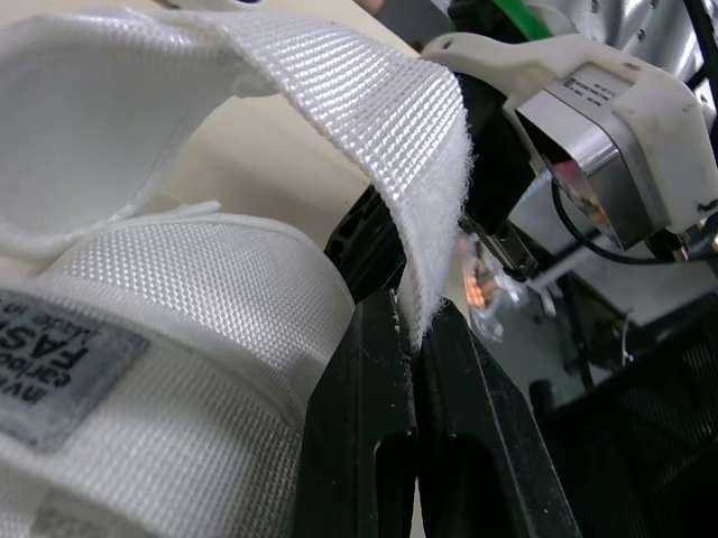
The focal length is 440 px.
| the surface at 60,244 z-depth | 0.10 meters |
| lens-to-strap located at 359,101 distance | 0.07 meters |
| the surface at 476,386 distance to camera | 0.06 meters |
| real distance the surface at 351,253 to the strap located at 359,101 | 0.08 meters |
